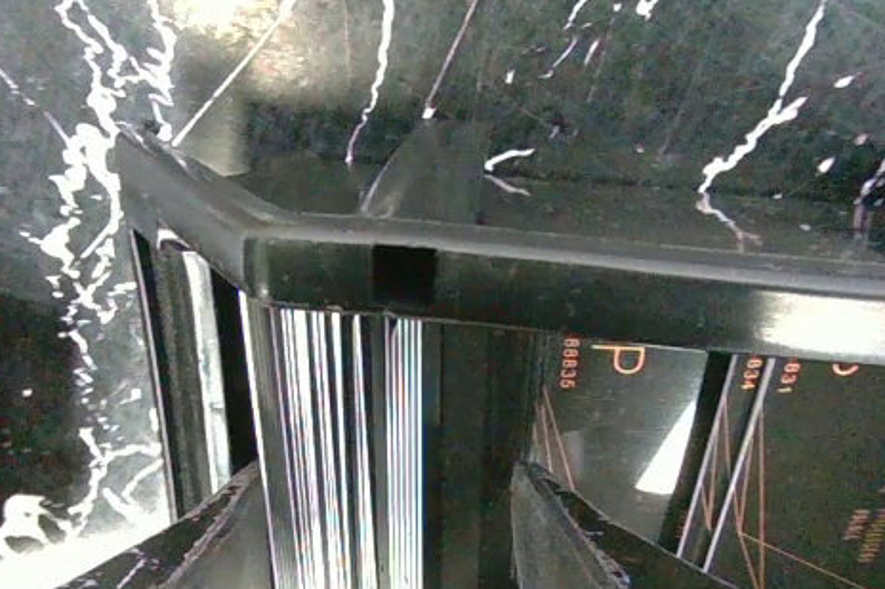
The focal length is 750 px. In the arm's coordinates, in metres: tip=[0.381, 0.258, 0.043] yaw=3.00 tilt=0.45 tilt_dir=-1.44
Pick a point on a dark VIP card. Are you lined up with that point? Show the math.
Dark VIP card: at (618, 405)
Spot straight below the gripper: (418, 408)
Gap right in the image ≈ 0.044 m
Gap up in the image ≈ 0.013 m
Image right, in the arm's axes = (cos(yaw), sin(yaw)) = (cos(3.00), sin(3.00)) = (-0.990, 0.141)
Image up, in the arm's axes = (-sin(yaw), cos(yaw)) = (-0.141, -0.990)
Move = gap right × image right + gap up × image up = 0.044 × (-0.990, 0.141) + 0.013 × (-0.141, -0.990) = (-0.045, -0.007) m
Goal = tip + move = (0.381, 0.258) + (-0.045, -0.007) = (0.336, 0.251) m
Length of the move = √((-0.045)² + (-0.007)²) = 0.046 m
Lined up (within 0.02 m)? 0.046 ≥ 0.02, so no
